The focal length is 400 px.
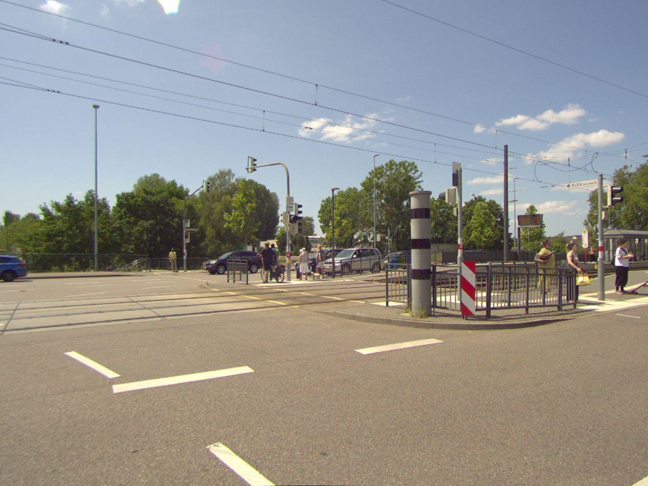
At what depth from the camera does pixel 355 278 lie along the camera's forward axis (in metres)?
17.5

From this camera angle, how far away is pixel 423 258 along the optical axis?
27.0 feet

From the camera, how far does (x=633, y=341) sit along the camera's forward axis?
250 inches

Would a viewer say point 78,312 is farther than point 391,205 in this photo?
No

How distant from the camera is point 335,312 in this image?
327 inches

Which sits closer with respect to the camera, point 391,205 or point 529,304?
point 529,304

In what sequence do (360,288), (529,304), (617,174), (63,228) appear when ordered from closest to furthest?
1. (529,304)
2. (360,288)
3. (63,228)
4. (617,174)

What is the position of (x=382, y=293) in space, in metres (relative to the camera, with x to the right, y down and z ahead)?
(1.73, 1.42, 11.77)

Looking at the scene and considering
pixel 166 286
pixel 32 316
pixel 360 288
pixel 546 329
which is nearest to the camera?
pixel 546 329

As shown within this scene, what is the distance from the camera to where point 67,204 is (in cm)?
5095

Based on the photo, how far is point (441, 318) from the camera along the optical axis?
747cm

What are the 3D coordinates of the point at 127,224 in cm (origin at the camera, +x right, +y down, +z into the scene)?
(-2743, -254, 5480)

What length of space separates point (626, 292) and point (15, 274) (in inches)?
1093

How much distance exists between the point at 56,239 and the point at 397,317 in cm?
5620

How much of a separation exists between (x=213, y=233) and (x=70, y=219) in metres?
19.8

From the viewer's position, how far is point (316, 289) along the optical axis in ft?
42.0

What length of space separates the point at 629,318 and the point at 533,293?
5.75ft

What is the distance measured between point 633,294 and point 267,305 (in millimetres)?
11060

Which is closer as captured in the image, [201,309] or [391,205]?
[201,309]

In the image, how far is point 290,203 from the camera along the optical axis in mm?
18605

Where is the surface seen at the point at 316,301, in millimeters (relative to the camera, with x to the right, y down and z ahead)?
(-199, 1410, 9932)

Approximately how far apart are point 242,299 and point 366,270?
1308cm

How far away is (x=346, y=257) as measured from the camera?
22.1m
